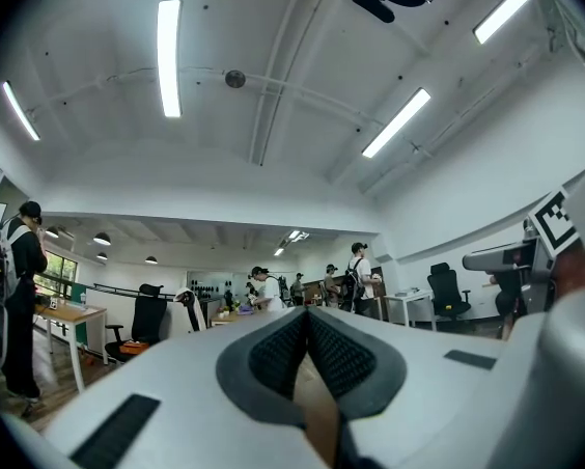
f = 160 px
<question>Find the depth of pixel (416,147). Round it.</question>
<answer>1.9 m.</answer>
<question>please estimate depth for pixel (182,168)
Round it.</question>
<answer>2.3 m.</answer>
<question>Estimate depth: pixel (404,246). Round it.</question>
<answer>2.8 m.</answer>
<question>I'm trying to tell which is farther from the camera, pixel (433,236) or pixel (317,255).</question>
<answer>Pixel (317,255).</answer>
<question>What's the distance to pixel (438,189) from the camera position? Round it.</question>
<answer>2.1 m.</answer>
